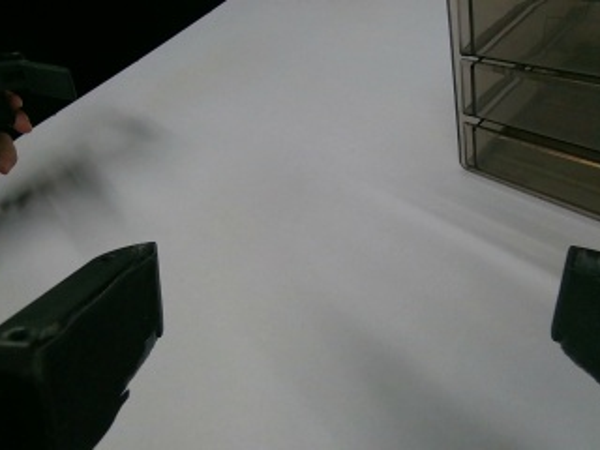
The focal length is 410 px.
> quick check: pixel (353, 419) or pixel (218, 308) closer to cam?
pixel (353, 419)
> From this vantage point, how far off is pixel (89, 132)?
457 millimetres
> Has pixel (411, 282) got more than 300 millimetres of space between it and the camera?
no
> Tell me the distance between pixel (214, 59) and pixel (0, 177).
275 millimetres
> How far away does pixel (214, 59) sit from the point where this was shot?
460 millimetres
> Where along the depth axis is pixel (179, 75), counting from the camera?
466 millimetres
